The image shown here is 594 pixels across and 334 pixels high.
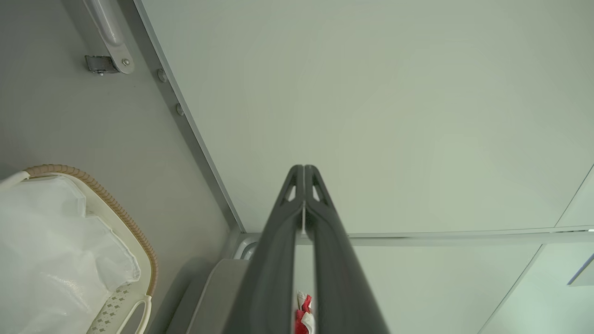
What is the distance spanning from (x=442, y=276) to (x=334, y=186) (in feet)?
2.099

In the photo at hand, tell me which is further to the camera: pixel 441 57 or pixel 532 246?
pixel 532 246

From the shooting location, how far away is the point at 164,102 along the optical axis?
0.655m

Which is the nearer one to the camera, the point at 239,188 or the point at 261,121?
the point at 261,121

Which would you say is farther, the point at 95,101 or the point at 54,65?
the point at 95,101

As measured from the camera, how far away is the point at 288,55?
0.527 meters

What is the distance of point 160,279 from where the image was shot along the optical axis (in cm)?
58.3

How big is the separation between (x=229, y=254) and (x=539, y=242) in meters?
1.098

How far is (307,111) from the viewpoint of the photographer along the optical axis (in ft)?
1.962

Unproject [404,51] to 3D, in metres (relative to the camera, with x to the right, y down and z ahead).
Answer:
(0.230, -0.232, 0.481)

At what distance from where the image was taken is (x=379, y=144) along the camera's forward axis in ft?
2.034

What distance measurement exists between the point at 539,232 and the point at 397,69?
72.2 cm

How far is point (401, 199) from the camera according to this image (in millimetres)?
713

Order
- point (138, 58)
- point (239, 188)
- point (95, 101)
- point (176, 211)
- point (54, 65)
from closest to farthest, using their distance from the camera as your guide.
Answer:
point (54, 65), point (95, 101), point (138, 58), point (176, 211), point (239, 188)

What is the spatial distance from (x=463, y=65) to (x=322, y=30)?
0.314 meters

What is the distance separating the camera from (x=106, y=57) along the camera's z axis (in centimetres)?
47.2

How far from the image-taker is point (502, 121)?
20.47 inches

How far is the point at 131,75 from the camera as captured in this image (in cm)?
55.1

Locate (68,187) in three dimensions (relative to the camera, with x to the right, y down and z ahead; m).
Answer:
(-0.319, 0.040, 0.297)

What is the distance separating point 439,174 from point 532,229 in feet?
1.343

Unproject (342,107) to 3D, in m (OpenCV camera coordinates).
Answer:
(0.115, -0.132, 0.578)

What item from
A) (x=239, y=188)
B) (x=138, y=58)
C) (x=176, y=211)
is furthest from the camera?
(x=239, y=188)

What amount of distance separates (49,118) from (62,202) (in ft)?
0.617
